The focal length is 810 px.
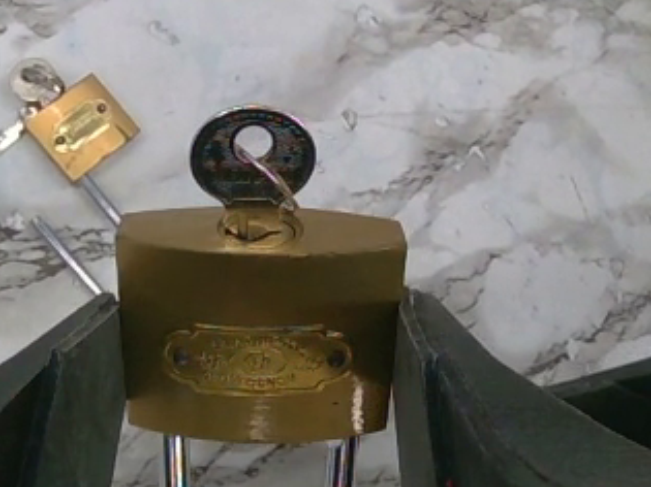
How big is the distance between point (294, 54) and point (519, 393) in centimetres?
23.9

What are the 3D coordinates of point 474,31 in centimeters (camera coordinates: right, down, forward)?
(6.4, -9.2, 34.8)

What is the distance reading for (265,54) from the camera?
0.31 m

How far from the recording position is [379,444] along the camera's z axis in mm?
303

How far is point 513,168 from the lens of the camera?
34.4 cm

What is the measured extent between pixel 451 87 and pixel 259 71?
8.4 cm

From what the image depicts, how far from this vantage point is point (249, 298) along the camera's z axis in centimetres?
13.1

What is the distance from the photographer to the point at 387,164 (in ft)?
1.06

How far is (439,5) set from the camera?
0.34 m

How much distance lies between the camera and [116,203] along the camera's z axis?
0.922ft

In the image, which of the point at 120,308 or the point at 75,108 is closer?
the point at 120,308

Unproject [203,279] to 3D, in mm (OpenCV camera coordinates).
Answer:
(-20, 6, 130)

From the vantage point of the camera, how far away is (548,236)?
0.35 m

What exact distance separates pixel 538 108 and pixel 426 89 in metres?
0.06

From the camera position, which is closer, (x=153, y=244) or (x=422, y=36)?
(x=153, y=244)

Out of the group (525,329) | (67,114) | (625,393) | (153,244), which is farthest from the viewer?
(525,329)

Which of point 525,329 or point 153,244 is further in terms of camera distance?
point 525,329

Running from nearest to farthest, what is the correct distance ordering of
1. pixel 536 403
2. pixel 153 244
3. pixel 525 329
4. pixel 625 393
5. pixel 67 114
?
pixel 536 403 < pixel 153 244 < pixel 625 393 < pixel 67 114 < pixel 525 329

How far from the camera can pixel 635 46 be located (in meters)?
0.38

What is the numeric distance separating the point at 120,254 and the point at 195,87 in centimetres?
17.5

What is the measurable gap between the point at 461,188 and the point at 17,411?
26.3cm

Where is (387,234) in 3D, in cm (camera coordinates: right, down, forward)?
(1.0, -0.2, 13.9)

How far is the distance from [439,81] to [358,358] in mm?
222
